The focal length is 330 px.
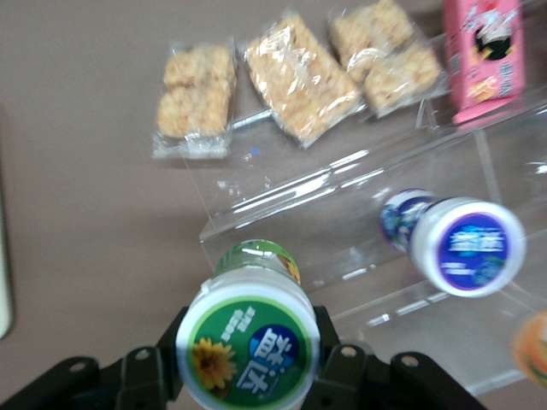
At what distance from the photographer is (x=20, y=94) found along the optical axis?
32.1 centimetres

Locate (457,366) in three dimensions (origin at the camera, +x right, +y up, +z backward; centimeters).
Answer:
(12.2, -10.9, -22.0)

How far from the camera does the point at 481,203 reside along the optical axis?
0.178 metres

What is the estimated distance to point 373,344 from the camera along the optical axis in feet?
0.747

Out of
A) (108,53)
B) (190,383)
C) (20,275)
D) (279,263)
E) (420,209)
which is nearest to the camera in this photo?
(190,383)

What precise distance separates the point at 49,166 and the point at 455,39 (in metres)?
0.398

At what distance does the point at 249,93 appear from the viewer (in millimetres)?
325

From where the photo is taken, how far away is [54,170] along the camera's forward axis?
0.332 m

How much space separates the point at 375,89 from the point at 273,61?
94 millimetres

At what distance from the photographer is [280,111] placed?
0.295 meters

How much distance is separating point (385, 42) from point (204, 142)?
0.595ft

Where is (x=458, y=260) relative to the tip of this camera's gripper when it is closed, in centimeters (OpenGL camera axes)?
(10.9, 2.3, -2.4)

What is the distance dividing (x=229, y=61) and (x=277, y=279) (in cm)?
23.7

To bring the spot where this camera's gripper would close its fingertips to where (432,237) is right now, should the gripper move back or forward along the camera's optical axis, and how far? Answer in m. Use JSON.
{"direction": "forward", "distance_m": 0.024}

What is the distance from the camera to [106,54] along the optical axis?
319 millimetres

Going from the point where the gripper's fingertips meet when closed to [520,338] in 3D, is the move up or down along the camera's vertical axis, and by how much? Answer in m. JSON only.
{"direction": "down", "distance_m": 0.030}

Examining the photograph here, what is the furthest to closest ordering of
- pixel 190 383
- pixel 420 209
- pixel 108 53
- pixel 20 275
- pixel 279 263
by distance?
pixel 20 275, pixel 108 53, pixel 420 209, pixel 279 263, pixel 190 383

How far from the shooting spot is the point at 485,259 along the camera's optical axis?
179mm

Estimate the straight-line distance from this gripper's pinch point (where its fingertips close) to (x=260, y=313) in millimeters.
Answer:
41

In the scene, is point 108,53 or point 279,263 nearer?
point 279,263

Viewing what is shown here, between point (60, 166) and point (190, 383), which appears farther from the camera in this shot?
point (60, 166)

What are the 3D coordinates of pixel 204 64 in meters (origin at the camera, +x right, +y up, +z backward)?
(-0.065, 0.126, -0.294)

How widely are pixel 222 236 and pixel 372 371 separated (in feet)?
0.584

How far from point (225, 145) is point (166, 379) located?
213 mm

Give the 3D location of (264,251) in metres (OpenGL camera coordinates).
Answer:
(-0.007, -0.025, -0.178)

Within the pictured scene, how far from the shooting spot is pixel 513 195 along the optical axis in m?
0.350

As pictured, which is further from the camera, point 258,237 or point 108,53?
point 108,53
